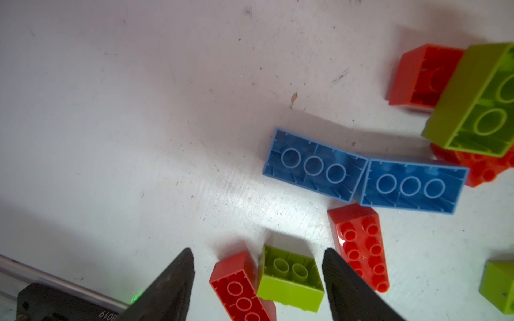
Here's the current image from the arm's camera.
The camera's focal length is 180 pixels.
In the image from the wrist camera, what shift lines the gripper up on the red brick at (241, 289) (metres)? left 0.013 m; down 0.068 m
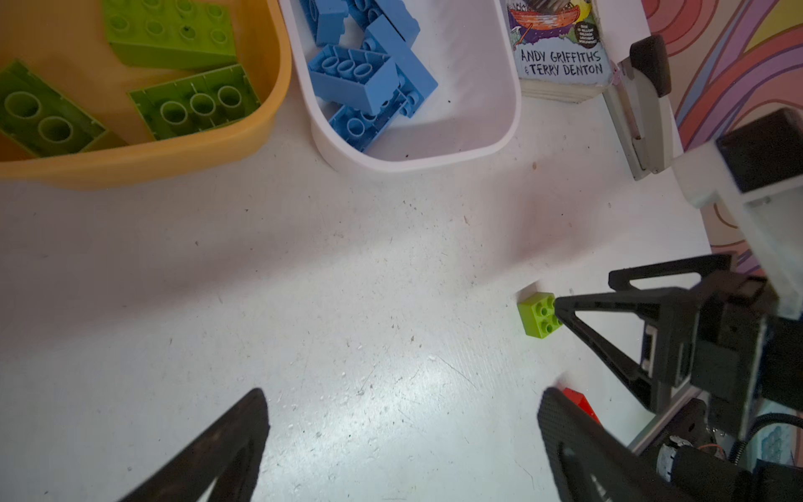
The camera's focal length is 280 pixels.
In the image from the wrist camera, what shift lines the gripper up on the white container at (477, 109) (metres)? right 0.068 m; up 0.078 m
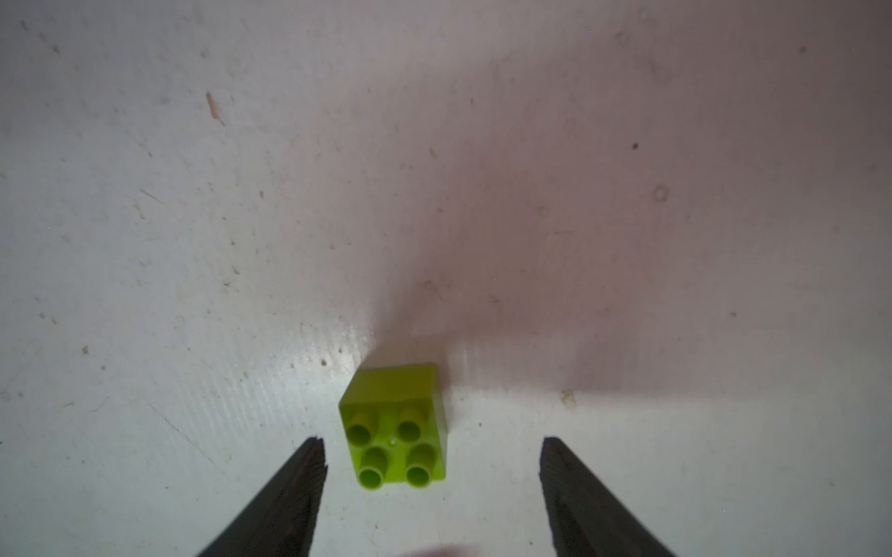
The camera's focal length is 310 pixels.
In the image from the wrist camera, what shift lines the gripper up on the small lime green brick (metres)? left 0.010 m; up 0.002 m
